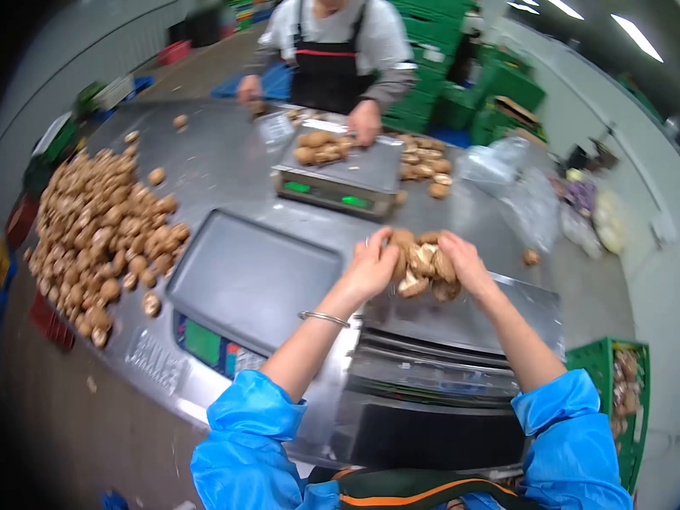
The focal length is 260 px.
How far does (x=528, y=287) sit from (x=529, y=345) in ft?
0.967

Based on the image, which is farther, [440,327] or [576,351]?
[576,351]

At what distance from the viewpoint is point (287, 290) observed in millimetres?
488

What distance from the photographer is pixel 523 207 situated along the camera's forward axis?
32.64 inches

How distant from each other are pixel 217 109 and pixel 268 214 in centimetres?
72.5

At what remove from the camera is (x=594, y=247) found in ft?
2.784

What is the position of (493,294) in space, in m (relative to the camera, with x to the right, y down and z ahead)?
(0.207, 0.054, 0.307)

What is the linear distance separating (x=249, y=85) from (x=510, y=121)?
7.179 feet

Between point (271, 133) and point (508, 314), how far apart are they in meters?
0.955

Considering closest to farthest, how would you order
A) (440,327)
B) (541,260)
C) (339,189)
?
(440,327) < (339,189) < (541,260)

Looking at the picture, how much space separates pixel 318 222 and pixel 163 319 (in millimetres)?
509

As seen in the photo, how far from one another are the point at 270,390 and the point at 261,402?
0.67 inches

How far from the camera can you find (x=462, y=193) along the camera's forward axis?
946 mm

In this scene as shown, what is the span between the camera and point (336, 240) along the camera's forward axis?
0.671 metres

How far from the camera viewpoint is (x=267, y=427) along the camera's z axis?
221 mm

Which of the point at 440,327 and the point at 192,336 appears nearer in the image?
the point at 440,327

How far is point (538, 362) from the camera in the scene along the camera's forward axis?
25.4 cm

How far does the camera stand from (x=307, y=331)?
27.7 cm

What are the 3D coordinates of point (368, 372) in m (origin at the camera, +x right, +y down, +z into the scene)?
(0.042, 0.190, 0.391)

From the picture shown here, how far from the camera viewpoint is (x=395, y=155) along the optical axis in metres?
0.745

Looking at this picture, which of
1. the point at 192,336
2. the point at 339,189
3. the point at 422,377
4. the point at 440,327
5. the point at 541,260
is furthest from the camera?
the point at 541,260

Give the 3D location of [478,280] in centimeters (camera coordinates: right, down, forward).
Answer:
(18.7, 3.5, 31.9)
